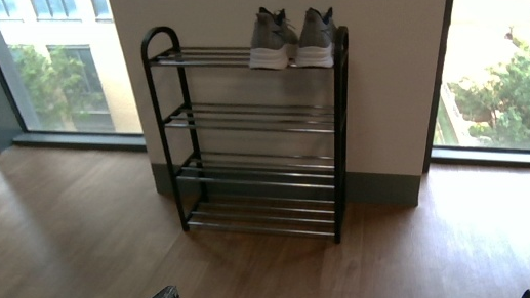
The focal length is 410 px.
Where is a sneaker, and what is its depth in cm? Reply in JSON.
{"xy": [319, 30], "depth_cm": 90.2}
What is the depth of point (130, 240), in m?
1.150
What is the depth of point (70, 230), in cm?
118.3
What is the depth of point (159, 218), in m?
1.250
